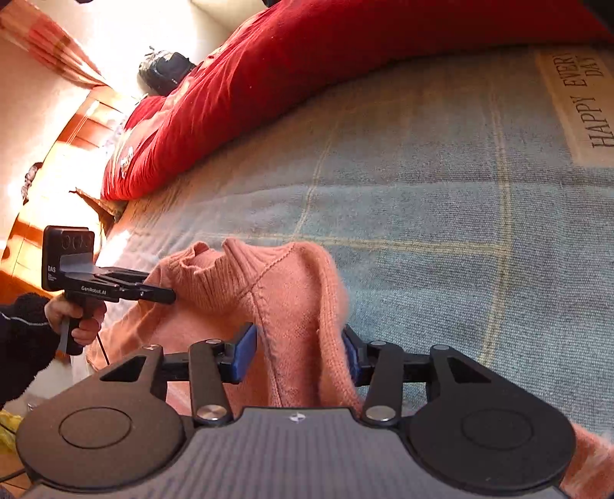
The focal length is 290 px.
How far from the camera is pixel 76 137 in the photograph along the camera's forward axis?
110.2 centimetres

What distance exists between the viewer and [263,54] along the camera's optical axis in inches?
9.88

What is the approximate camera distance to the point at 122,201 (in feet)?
3.689

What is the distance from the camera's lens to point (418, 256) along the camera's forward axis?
0.476ft

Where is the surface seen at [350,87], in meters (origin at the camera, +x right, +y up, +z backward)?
(0.055, 0.182, -0.251)

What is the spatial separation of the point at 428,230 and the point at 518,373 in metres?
0.090

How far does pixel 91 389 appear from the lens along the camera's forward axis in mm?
54

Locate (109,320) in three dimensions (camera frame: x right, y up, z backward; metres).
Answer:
(-0.439, -0.132, -0.553)

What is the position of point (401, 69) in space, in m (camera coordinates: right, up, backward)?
(0.099, 0.184, -0.212)

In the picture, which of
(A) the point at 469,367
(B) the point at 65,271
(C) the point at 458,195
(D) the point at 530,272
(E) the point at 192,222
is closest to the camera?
(A) the point at 469,367

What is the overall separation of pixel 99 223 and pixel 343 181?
4.936 feet

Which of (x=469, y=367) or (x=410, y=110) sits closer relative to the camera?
(x=469, y=367)

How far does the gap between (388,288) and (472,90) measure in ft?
0.540

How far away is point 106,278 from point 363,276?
0.289 metres

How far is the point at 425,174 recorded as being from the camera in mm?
161

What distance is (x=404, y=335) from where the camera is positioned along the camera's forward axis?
0.134 meters

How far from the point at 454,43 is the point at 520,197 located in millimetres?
175

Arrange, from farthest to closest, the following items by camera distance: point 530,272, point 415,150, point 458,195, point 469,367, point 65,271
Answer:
1. point 65,271
2. point 415,150
3. point 458,195
4. point 530,272
5. point 469,367

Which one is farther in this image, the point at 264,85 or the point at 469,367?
the point at 264,85

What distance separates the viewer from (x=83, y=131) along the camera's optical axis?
44.35 inches

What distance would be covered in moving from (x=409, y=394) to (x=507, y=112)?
18.2cm

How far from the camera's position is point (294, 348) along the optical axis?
0.463ft

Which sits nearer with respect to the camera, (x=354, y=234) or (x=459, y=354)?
(x=459, y=354)
